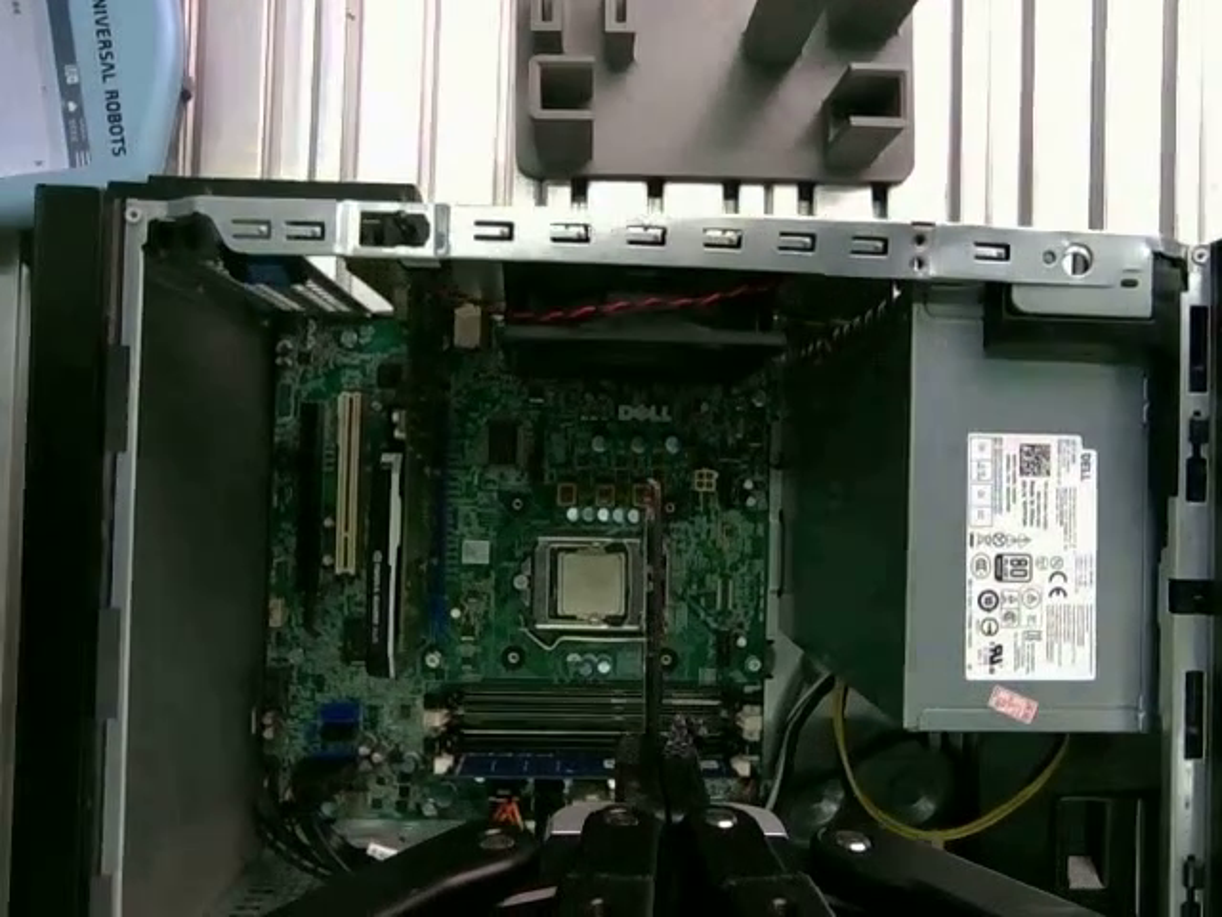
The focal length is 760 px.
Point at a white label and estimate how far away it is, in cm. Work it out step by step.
Position in the image: (1033, 482)
Opposite edges: (1030, 679), (1032, 435)
Apparent span = √((1032 - 1030)² + (679 - 435)²) = 244 px
Actual span ≈ 7.7 cm
Distance = focal length × actual span / apparent span = 760 × 7.7 / 244 = 24.0 cm
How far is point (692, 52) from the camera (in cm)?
38.8
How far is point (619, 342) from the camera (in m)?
0.24
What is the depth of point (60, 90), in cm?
34.6
